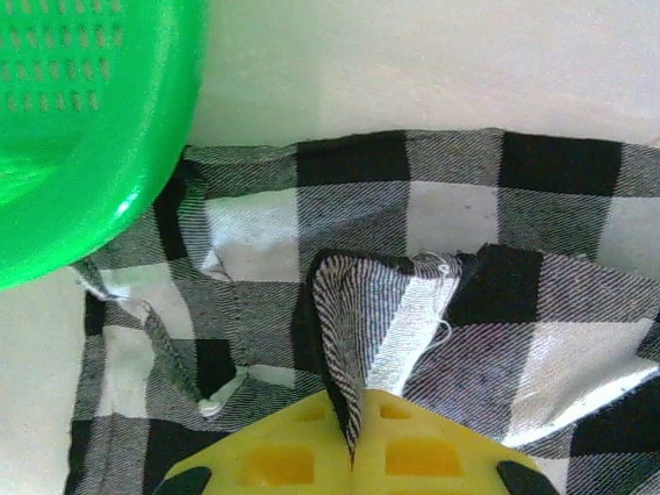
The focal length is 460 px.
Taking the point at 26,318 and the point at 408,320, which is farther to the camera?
the point at 26,318

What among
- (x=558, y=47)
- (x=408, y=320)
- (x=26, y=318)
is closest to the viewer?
(x=408, y=320)

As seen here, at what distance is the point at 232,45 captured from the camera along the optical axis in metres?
0.173

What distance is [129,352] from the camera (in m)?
0.200

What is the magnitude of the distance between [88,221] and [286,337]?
0.302 ft

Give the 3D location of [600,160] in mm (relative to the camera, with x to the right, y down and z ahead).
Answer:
(96, -31, 157)

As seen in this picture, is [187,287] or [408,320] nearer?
[408,320]

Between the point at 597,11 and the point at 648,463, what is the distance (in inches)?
6.11

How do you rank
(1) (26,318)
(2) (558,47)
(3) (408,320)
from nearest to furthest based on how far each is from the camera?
(3) (408,320) → (2) (558,47) → (1) (26,318)

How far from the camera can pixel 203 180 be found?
163 mm

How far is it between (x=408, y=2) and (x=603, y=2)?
70mm

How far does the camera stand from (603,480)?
0.471 feet

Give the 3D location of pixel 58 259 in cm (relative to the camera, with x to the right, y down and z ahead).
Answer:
(-6.1, 0.3, 10.4)

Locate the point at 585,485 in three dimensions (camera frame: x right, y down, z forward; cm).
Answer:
(8.3, 7.7, 14.4)

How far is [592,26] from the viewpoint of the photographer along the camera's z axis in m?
0.160

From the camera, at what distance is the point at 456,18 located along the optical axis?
0.164 m

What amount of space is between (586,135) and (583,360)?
8.5 centimetres

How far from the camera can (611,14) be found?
0.159 metres

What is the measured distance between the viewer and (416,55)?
0.550 ft

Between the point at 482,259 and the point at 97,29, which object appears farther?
the point at 97,29

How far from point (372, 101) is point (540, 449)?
134 mm

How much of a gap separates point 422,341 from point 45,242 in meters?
0.095

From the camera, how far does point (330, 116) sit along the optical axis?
6.87 inches
